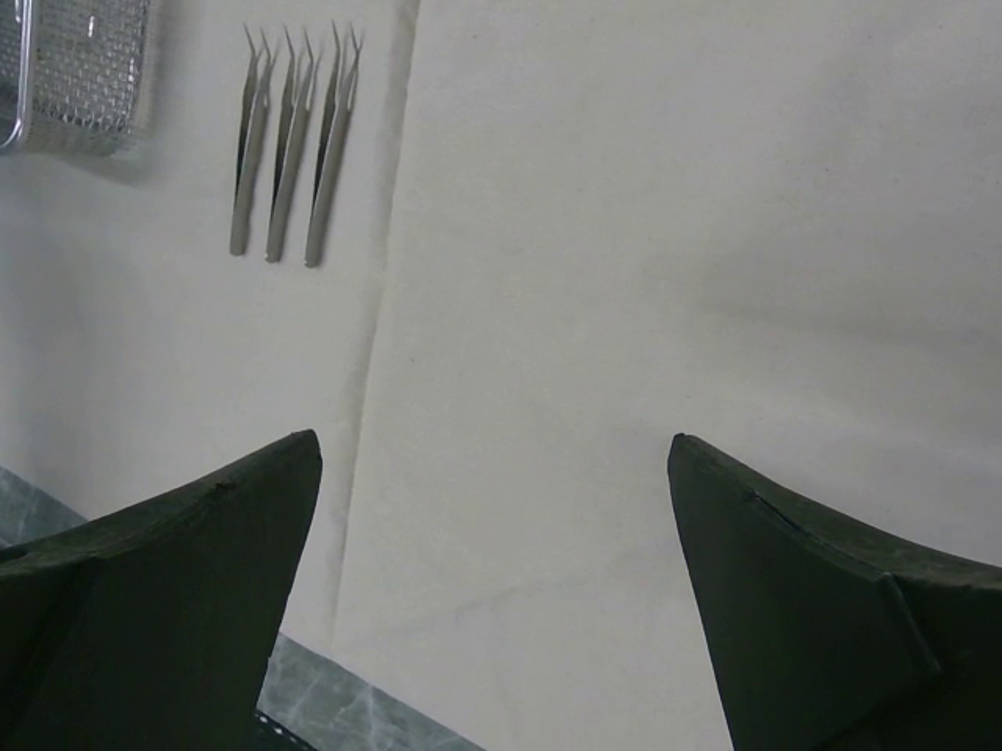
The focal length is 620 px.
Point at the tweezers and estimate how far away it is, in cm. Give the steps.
Location: (255, 108)
Endpoints: (245, 253), (259, 50)
Size in pixels = sqrt((259 - 245)^2 + (253 - 50)^2) = 203 px
True size ≈ 10.8 cm
Depth = focal length * true size / size in pixels = 620 * 10.8 / 203 = 33.0 cm
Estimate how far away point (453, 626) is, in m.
0.325
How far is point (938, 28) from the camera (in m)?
0.204
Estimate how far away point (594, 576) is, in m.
0.286
